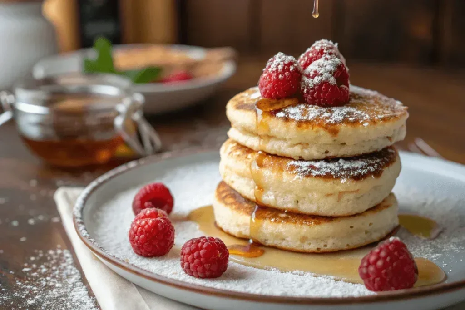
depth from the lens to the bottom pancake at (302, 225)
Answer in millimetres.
The bottom pancake at (302, 225) sits about 403 millimetres away.

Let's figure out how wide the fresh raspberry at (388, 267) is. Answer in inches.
Close to 0.9 inches.

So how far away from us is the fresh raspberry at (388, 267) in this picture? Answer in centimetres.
35.6 centimetres.

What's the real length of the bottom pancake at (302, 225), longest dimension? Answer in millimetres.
It comes to about 83 millimetres.

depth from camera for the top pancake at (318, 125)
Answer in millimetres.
I'd estimate 397 millimetres.

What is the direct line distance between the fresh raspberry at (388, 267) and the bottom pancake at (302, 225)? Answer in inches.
Around 2.3 inches, point to point.

